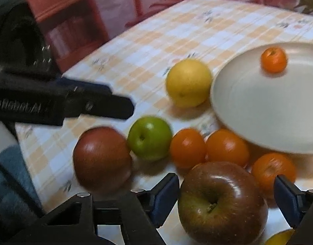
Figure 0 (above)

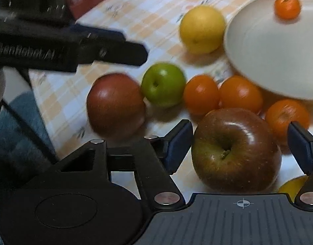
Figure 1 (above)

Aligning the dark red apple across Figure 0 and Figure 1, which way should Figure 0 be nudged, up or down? up
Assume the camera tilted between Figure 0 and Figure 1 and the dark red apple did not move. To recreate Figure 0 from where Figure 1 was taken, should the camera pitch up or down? up
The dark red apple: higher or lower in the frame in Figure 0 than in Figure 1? lower
